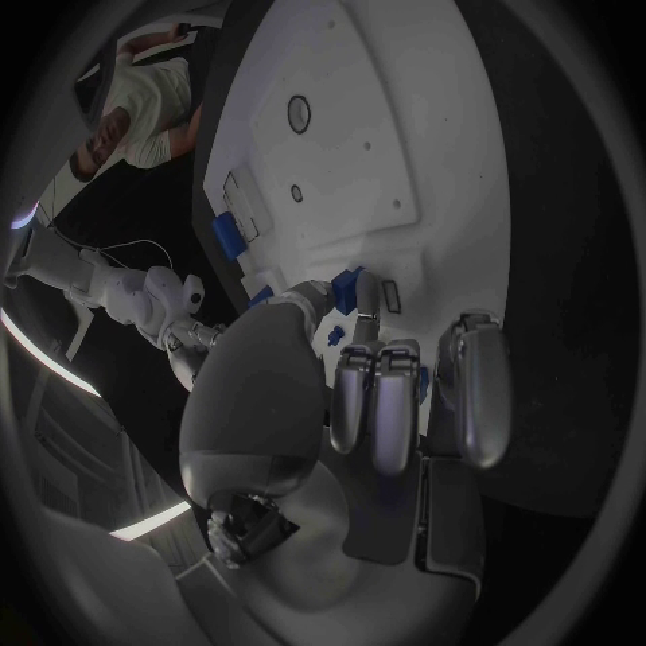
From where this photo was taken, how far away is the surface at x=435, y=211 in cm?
8.4 cm
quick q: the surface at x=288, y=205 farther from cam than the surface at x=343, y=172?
yes
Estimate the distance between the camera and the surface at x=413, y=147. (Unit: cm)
7.2 cm
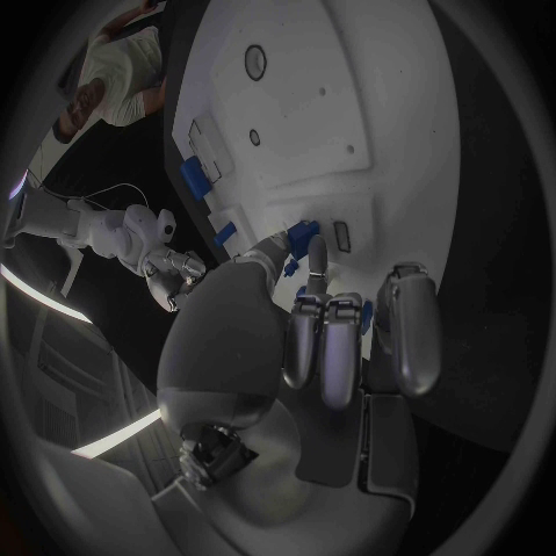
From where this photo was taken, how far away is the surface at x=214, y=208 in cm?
29.1 cm
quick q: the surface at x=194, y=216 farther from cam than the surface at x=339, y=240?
yes
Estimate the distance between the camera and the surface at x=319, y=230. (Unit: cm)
13.0 cm
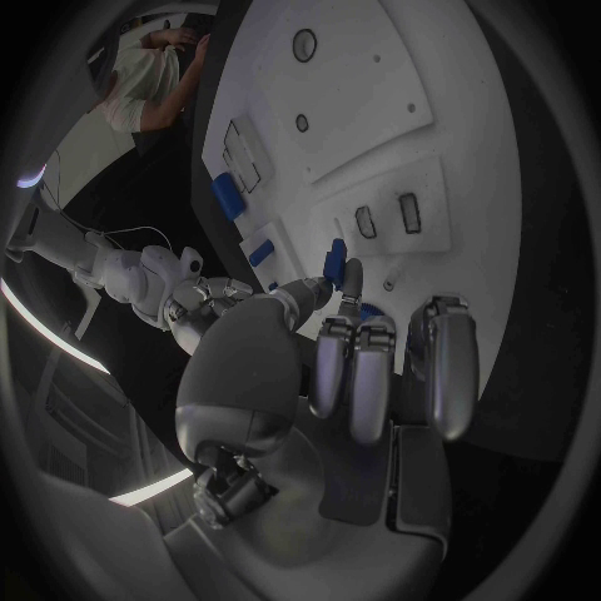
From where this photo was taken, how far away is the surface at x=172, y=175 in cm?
77.7 cm
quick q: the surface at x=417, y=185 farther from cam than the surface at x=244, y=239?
no
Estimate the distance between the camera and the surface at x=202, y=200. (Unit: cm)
38.7 cm
